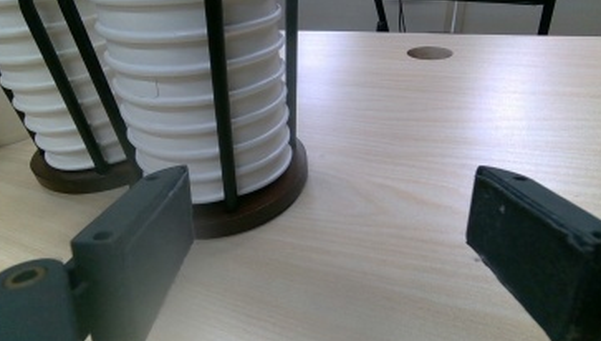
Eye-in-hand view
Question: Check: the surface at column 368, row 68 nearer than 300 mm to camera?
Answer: Nope.

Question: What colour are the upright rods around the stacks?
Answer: The upright rods are black.

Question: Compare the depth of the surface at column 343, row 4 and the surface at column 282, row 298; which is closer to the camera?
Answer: The surface at column 282, row 298.

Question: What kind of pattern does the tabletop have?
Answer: The tabletop has a light wood-grain pattern.

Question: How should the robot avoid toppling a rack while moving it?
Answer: Keep it upright and move it slowly.

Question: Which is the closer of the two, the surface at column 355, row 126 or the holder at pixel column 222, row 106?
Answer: The holder at pixel column 222, row 106.

